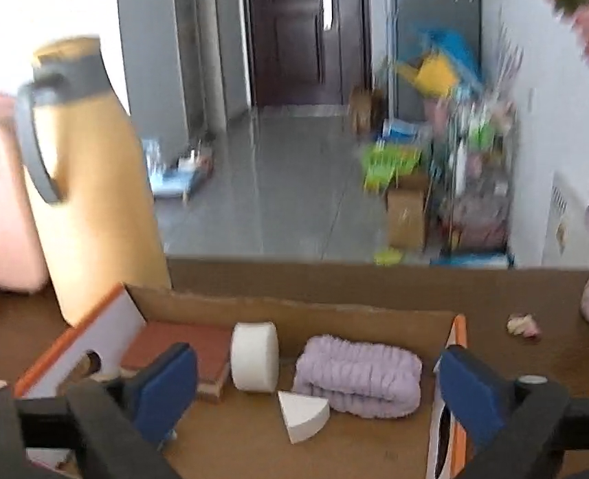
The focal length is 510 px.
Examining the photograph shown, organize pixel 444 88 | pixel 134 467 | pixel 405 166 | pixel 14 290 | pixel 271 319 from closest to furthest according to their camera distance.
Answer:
pixel 134 467 → pixel 271 319 → pixel 14 290 → pixel 444 88 → pixel 405 166

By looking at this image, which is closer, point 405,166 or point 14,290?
point 14,290

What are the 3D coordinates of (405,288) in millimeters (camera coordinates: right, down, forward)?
(127, 56, 575)

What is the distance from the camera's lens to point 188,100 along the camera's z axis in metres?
3.641

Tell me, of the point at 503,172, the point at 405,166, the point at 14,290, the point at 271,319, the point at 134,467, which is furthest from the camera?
the point at 405,166

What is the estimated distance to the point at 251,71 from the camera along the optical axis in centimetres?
461.4

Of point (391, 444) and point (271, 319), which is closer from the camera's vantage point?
point (391, 444)

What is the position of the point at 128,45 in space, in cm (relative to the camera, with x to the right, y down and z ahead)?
(-94.6, -108.7, 264.1)

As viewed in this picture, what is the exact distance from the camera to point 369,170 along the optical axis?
2710 millimetres

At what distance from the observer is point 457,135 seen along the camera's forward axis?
6.462 ft

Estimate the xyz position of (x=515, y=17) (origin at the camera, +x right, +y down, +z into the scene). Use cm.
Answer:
(88.4, -89.8, 178.6)

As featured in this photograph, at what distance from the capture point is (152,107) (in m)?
3.034

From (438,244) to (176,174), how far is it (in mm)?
1660

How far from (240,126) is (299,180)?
5.018 feet

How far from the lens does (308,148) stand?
3.664 m

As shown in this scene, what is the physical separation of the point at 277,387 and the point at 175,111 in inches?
126.30

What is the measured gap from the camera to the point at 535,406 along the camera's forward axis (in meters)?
0.079

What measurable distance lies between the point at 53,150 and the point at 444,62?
7.454 ft

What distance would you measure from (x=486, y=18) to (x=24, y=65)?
2678 millimetres

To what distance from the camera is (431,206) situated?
2.213 m

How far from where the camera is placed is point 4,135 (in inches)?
20.02

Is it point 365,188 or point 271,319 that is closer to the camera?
point 271,319

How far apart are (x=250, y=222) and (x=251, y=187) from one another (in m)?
0.486
